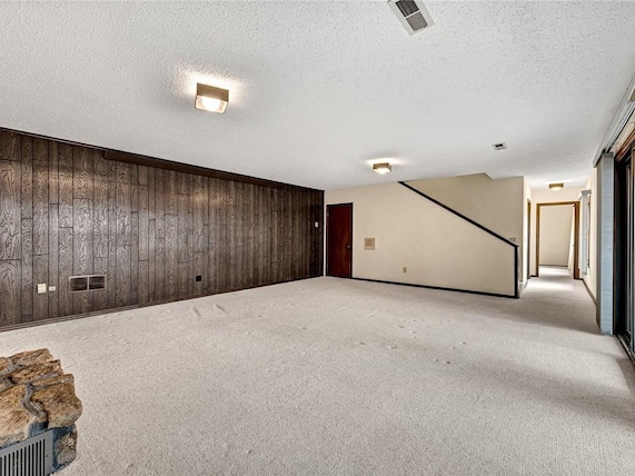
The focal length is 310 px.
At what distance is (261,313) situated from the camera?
459 cm

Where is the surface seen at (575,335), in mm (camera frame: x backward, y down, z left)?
(-3785, 1130, -2983)

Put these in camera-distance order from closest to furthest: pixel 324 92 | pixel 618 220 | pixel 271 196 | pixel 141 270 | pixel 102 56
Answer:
pixel 102 56, pixel 324 92, pixel 618 220, pixel 141 270, pixel 271 196

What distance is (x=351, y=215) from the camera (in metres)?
8.36

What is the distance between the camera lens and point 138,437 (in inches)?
69.1

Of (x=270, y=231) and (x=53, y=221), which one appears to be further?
(x=270, y=231)

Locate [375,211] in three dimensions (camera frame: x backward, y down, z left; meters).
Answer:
(-7.94, -0.65, -1.43)

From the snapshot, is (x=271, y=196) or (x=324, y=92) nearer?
(x=324, y=92)

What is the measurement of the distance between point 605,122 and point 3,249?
22.8 ft

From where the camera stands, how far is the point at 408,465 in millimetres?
1607

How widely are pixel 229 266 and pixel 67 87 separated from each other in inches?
164

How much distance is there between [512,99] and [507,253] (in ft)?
13.3

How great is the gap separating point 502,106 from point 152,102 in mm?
3321

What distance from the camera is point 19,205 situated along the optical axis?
3.72 m

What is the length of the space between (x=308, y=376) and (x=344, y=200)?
20.8ft

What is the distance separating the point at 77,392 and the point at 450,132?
441cm

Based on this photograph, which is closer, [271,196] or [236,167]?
[236,167]

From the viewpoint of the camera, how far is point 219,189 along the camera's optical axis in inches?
240

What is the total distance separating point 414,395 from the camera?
7.54ft

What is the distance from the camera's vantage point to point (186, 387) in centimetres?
233

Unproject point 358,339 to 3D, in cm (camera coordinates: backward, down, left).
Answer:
(-345, 111, -44)

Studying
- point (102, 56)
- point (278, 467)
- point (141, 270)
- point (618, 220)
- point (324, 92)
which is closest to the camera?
point (278, 467)

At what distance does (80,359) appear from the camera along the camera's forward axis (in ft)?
9.14
